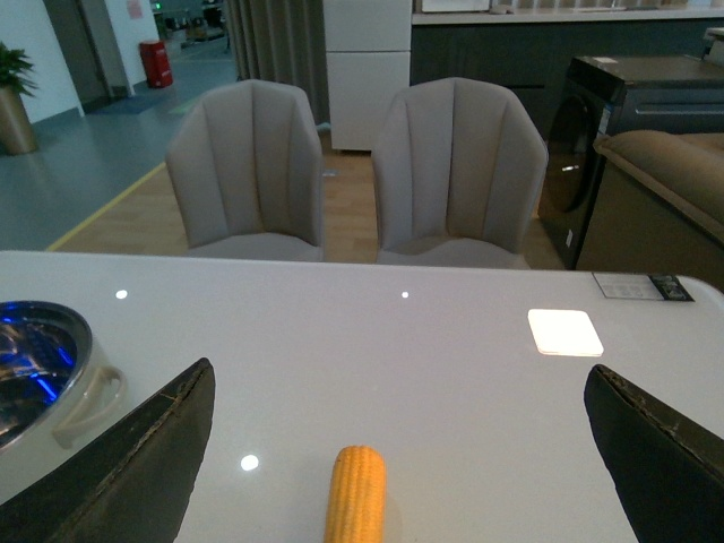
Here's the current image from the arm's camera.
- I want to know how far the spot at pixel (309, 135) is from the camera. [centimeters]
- Around 115.5 cm.
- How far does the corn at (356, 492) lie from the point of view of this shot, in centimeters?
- Around 37.9 cm.
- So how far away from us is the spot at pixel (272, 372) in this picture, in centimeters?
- Around 59.0 cm.
